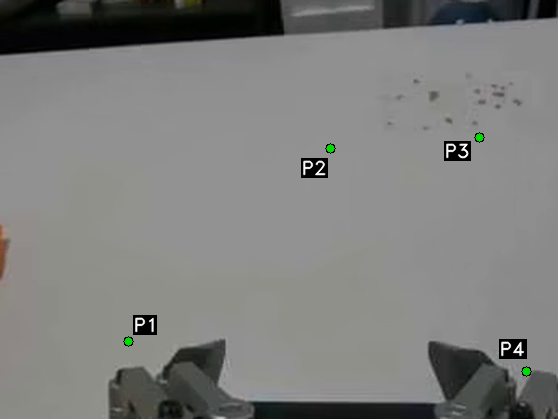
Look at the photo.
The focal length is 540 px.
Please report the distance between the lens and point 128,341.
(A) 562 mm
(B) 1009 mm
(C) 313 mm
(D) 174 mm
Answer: C
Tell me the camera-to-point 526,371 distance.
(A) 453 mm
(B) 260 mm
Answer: B
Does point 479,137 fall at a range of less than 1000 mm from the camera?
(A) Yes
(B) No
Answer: A
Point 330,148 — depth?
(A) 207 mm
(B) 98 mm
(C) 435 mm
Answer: C
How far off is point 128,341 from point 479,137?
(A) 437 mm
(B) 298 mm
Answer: B
